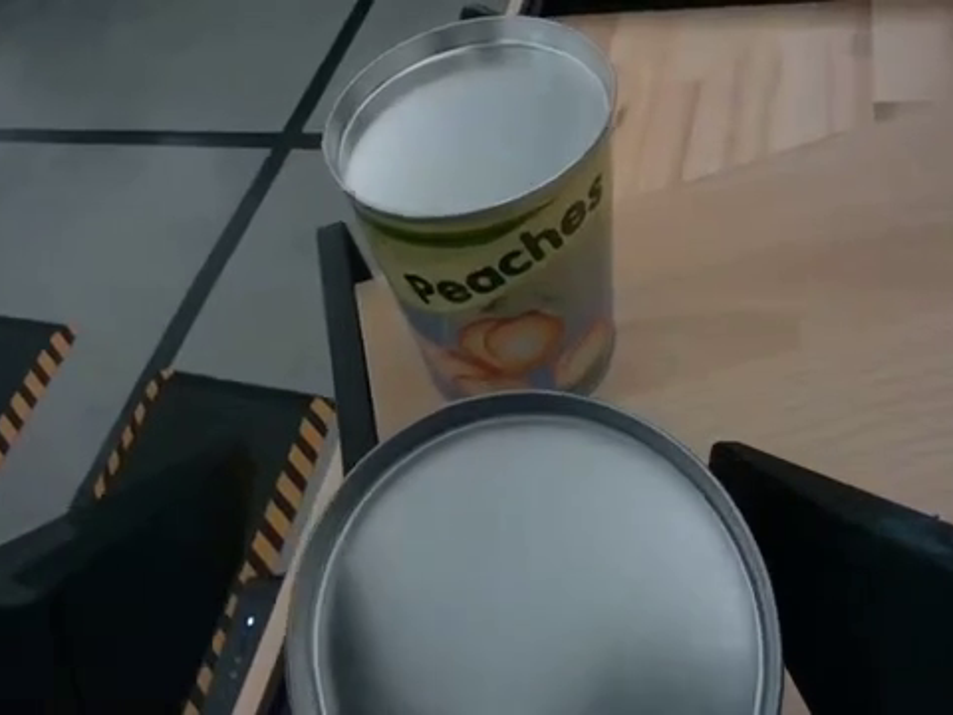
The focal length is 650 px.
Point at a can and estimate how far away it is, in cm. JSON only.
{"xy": [467, 128], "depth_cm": 14.2}
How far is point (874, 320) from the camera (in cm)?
19.9
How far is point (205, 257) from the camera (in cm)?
182.9
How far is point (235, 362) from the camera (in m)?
1.59
